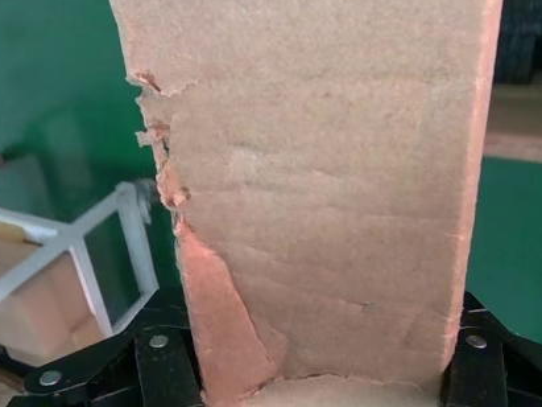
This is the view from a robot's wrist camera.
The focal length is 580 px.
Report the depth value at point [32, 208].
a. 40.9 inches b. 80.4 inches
b
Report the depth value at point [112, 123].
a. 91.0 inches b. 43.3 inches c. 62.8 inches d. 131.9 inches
c
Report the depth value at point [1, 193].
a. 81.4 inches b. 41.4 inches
a
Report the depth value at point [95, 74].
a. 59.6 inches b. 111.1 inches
a
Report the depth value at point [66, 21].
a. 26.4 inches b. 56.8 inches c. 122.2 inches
b
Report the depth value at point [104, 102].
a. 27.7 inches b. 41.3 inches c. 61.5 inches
c
